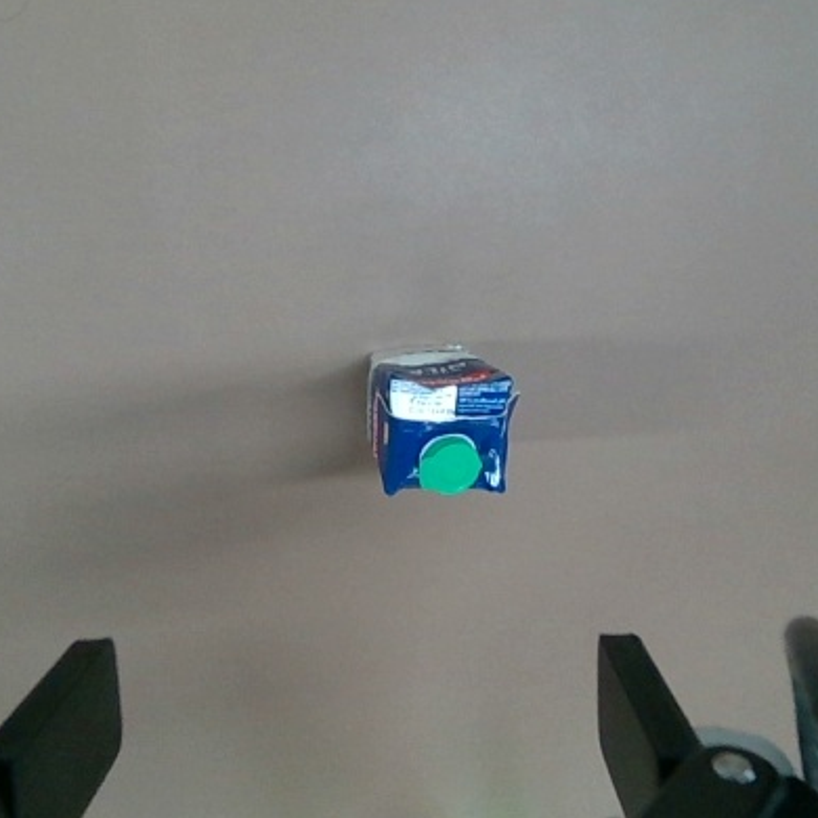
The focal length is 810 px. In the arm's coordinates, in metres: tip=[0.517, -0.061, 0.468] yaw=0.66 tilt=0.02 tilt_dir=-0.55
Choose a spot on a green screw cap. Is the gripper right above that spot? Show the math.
Green screw cap: pixel (451, 460)
Where the gripper would land: (384, 388)
Gap right in the image: about 0.036 m
Gap up in the image: about -0.035 m
Image right, in the arm's axes = (cos(yaw), sin(yaw)) = (cos(0.66), sin(0.66)) = (0.790, 0.613)
Image up, in the arm's axes = (-sin(yaw), cos(yaw)) = (-0.613, 0.790)
Move = gap right * image right + gap up * image up = 0.036 * (0.790, 0.613) + (-0.035) * (-0.613, 0.790) = (0.050, -0.006) m
Goal = tip + move = (0.517, -0.061) + (0.050, -0.006) = (0.567, -0.067) m
Distance to move = sqrt(0.050^2 + (-0.006)^2) = 0.050 m
Lined up (within 0.02 m)? 0.050 >= 0.02, so no
